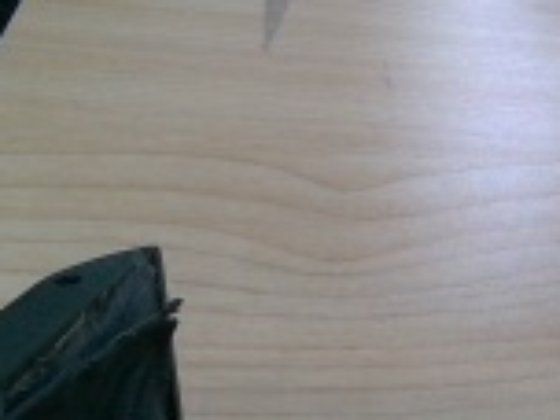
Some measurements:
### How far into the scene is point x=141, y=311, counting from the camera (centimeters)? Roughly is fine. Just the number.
9

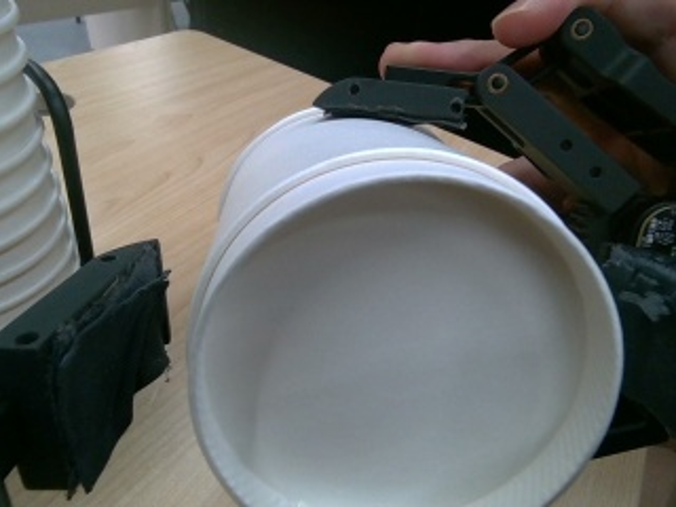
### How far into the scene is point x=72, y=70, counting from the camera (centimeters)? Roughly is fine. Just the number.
47

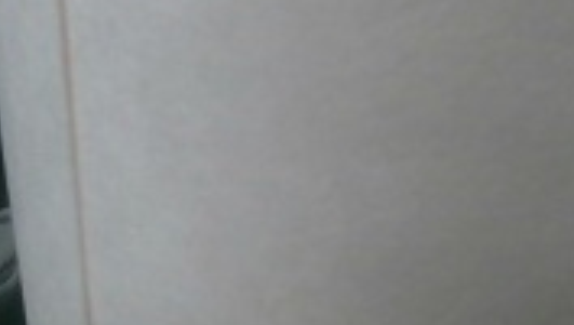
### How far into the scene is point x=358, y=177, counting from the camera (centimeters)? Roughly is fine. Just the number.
5

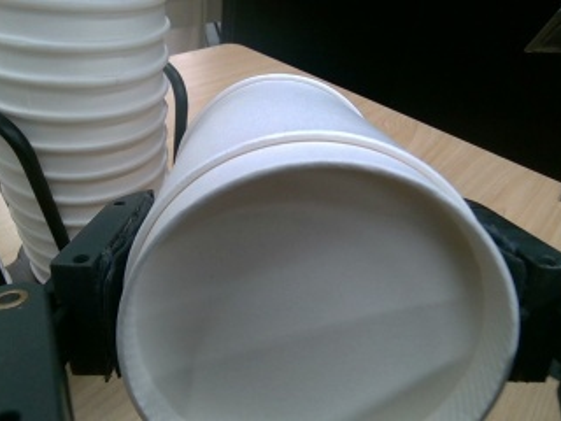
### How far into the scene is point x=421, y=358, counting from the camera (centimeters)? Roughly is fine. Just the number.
7

